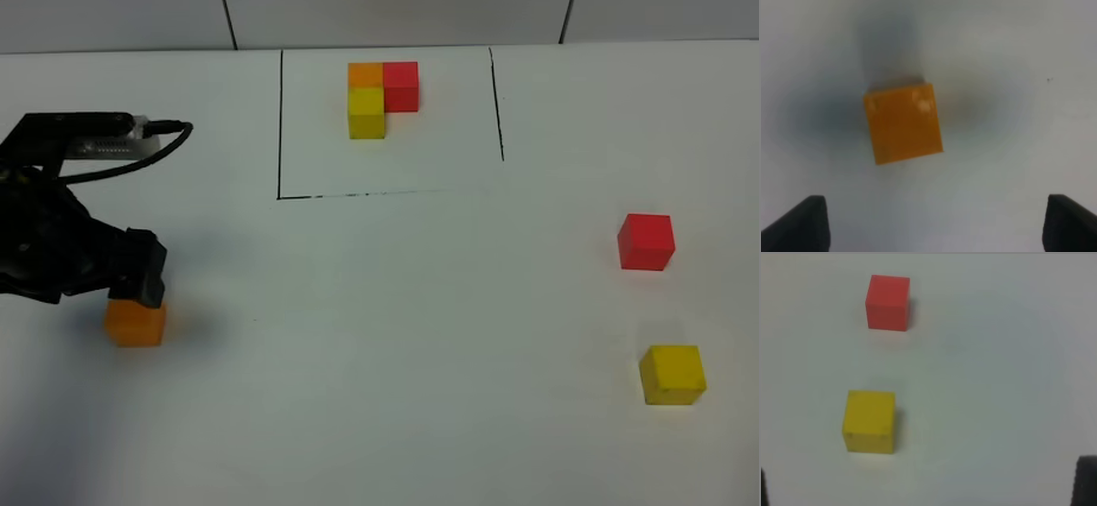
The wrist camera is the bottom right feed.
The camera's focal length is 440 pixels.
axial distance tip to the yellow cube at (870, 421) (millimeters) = 220
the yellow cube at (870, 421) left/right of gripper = left
